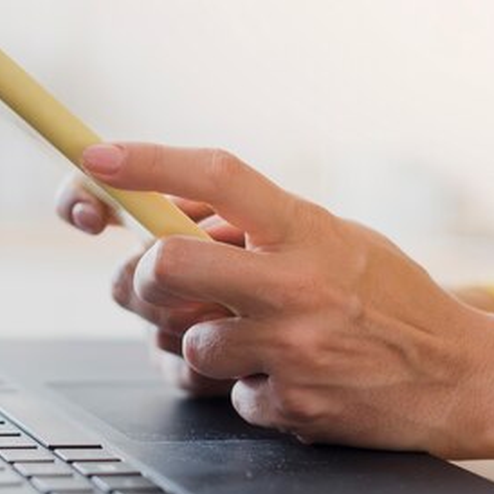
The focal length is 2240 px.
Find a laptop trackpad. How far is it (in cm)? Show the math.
Location: (159, 411)
Opposite edges: (51, 386), (285, 437)
Span in pixels = √((285 - 51)² + (437 - 386)²) = 239 px
Physical span ≈ 8.3 cm
Distance from the camera = focal length · physical span / span in pixels = 2240 · 8.3 / 239 = 77.8 cm
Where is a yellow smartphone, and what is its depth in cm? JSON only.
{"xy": [44, 121], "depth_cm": 69.1}
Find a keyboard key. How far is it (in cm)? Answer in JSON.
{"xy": [44, 422], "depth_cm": 71.3}
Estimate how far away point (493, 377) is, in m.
0.72
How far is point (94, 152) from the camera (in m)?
0.69
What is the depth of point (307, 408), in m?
0.71
